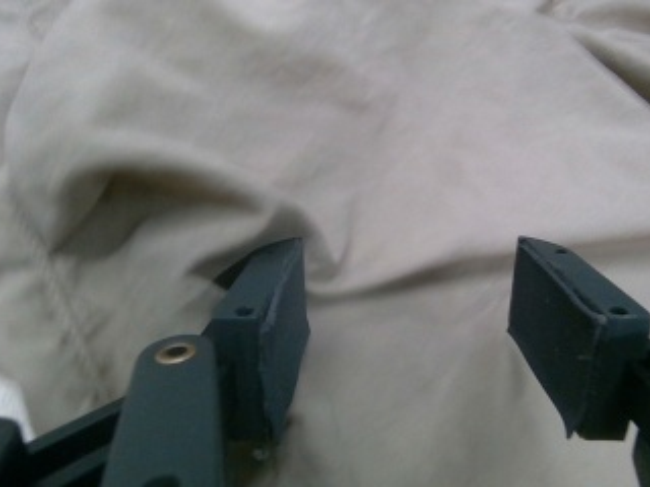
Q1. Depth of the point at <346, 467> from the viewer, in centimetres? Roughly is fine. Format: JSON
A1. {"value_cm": 8}

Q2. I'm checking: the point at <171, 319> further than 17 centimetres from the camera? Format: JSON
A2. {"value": false}

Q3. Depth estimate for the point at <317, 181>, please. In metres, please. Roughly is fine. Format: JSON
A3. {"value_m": 0.12}

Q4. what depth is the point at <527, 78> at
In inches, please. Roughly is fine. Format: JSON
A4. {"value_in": 7}

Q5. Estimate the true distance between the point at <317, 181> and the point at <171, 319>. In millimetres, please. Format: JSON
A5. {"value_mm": 50}

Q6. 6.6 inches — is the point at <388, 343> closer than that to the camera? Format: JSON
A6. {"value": true}

